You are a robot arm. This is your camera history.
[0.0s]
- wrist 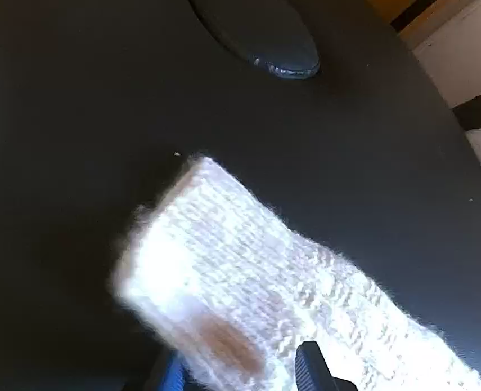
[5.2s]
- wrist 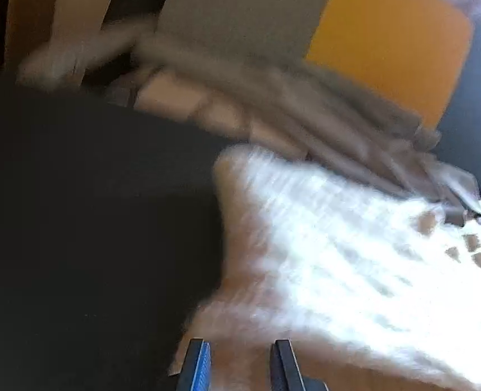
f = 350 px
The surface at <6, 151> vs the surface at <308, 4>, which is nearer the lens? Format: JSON {"answer": "surface at <6, 151>"}
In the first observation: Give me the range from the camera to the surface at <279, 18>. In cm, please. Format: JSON {"answer_cm": 27.7}
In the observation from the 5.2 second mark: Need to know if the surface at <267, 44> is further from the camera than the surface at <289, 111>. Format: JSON {"answer": true}
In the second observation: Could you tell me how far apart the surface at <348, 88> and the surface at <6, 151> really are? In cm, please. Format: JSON {"answer_cm": 65.7}
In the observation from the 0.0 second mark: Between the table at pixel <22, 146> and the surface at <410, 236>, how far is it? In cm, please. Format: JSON {"answer_cm": 23.9}
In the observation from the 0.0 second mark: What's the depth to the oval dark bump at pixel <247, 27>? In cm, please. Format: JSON {"answer_cm": 24.6}
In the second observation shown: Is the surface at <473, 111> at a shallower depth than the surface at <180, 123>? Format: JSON {"answer": false}
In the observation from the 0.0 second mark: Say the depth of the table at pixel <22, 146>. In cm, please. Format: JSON {"answer_cm": 13.3}
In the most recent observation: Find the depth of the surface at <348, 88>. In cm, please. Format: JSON {"answer_cm": 70.0}
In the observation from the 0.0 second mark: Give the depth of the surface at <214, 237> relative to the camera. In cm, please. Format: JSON {"answer_cm": 14.9}
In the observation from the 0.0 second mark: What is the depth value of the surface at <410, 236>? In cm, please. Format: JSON {"answer_cm": 22.0}
